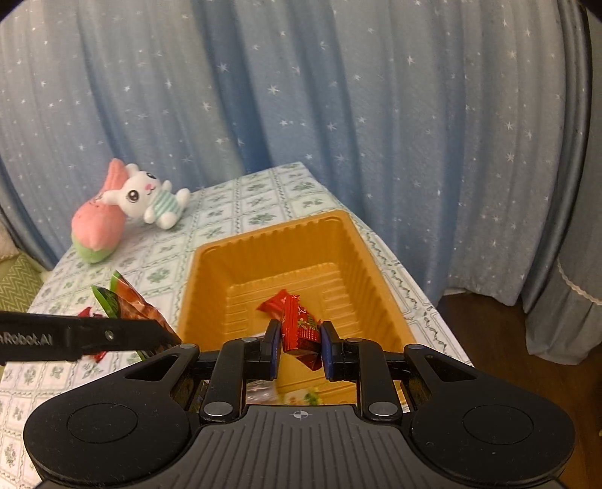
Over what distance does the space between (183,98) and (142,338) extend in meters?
0.730

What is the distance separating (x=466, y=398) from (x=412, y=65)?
786 millimetres

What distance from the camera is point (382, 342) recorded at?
0.792 ft

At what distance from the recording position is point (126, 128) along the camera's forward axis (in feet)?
2.288

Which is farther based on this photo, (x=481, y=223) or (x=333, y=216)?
(x=481, y=223)

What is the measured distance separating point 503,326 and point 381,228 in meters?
0.767

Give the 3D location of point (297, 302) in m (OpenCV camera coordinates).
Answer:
(-0.001, 0.020, 0.136)

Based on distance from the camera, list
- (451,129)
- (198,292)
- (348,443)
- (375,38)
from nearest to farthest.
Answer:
(348,443), (198,292), (375,38), (451,129)

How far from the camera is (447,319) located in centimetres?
112.4

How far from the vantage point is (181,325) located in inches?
10.60

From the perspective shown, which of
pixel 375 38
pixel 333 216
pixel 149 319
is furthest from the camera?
pixel 375 38

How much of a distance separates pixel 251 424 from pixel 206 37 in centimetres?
83.1

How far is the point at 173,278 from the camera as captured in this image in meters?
0.440

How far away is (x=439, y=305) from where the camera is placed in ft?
3.891

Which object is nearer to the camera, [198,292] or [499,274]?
[198,292]

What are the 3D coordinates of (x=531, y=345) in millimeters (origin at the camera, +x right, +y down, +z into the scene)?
(996, 363, 864)

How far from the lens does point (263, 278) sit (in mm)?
398

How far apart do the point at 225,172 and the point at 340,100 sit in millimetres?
389

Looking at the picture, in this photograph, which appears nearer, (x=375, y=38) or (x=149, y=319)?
(x=149, y=319)

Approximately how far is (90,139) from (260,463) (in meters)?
1.101

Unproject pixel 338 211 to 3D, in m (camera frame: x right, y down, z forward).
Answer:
(0.052, -0.067, 0.377)

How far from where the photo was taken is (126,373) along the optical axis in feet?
0.212

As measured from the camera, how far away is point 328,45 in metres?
0.603
